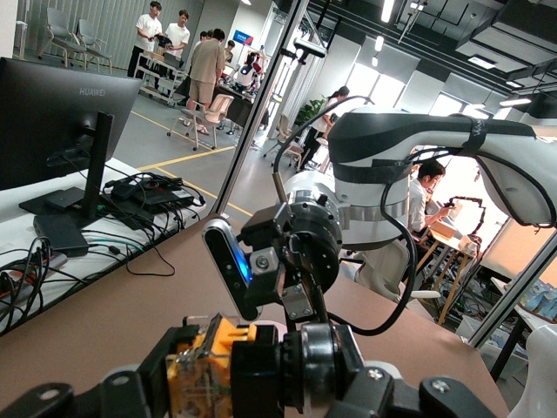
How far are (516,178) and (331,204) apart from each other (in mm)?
248

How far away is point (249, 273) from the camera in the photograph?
11.82 inches

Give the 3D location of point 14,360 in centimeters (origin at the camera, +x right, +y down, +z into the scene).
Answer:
(-46.4, 25.8, 58.2)

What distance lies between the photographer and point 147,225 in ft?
3.693

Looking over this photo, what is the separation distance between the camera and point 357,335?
3.541ft

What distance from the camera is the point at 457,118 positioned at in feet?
1.379

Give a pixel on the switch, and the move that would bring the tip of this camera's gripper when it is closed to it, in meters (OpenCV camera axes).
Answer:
(204, 371), offset (-0.018, -0.003, -0.039)

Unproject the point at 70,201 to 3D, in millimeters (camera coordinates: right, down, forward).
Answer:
(-651, -34, 1030)

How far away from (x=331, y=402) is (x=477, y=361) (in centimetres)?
142.5

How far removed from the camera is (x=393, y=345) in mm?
1122

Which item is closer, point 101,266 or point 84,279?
point 84,279

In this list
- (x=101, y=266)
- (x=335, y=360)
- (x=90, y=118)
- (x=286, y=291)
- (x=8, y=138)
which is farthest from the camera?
(x=90, y=118)

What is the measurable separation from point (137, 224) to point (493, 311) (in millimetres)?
1428

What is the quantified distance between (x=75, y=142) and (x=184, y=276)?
493mm

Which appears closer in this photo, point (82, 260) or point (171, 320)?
point (171, 320)

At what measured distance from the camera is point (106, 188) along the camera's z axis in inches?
48.01

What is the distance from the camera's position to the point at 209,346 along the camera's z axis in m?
0.131

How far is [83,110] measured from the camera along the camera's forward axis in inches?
36.31
